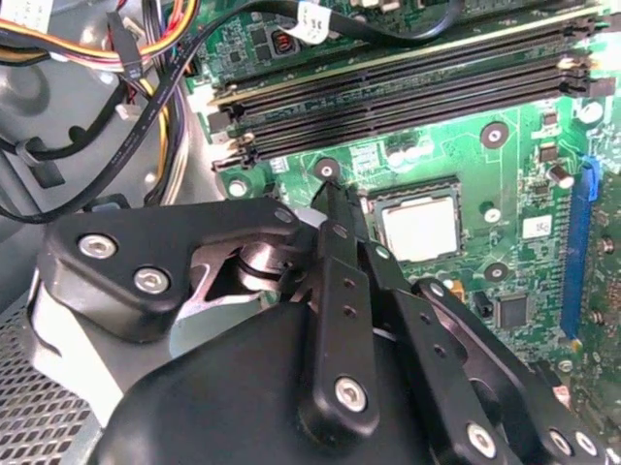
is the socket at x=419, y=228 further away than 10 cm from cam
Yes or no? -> yes
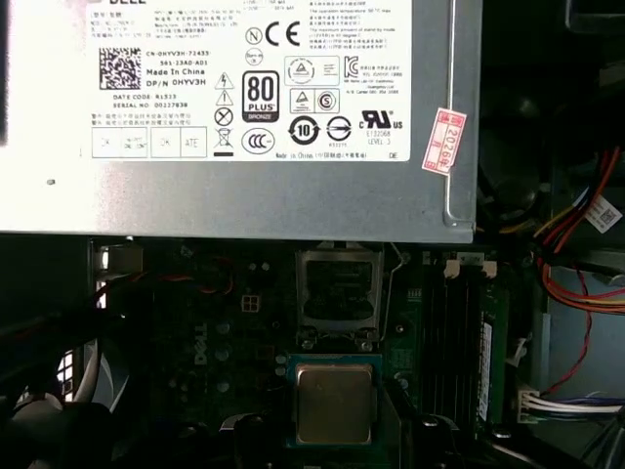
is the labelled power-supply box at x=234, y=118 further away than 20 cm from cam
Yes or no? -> no
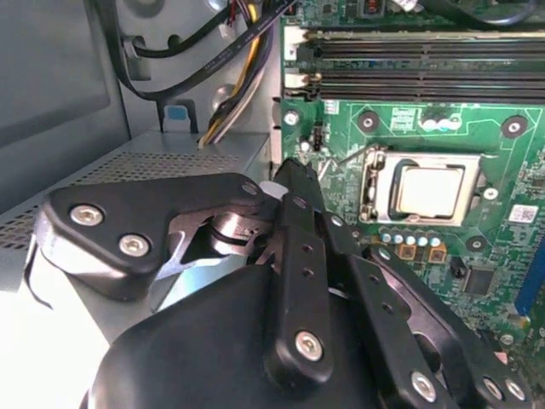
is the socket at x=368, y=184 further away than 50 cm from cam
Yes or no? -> no
